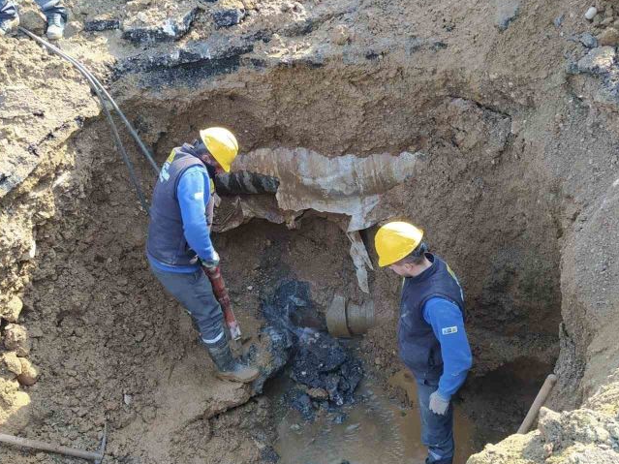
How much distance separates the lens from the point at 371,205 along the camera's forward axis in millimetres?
4730

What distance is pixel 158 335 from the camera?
4637mm

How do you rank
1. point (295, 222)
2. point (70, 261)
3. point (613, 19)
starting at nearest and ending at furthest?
point (613, 19), point (70, 261), point (295, 222)

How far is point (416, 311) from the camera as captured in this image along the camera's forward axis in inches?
125

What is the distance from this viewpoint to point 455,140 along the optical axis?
169 inches

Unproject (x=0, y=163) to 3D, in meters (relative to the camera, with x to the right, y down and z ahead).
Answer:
(-1.88, -0.42, 3.70)

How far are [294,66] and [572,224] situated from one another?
221 centimetres

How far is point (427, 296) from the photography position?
10.1ft

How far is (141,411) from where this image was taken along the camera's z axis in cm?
428

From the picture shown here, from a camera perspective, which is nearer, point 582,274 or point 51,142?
point 582,274

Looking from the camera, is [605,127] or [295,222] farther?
[295,222]

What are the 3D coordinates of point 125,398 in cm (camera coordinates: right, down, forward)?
(-129, 117, 425)

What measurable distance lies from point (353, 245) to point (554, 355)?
1.73 metres

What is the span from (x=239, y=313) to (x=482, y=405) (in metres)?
2.08

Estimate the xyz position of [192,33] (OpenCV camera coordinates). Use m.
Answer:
(-0.90, -1.52, 4.67)

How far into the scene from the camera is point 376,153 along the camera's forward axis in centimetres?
458

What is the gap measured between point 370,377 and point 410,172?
1.69m

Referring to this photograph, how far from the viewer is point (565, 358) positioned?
316 cm

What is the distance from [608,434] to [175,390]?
3144 mm

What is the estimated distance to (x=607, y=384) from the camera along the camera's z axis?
7.85 feet

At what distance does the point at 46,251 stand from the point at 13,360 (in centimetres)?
73

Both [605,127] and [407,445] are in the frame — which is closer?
[605,127]

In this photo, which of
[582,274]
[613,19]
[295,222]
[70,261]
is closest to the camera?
[582,274]
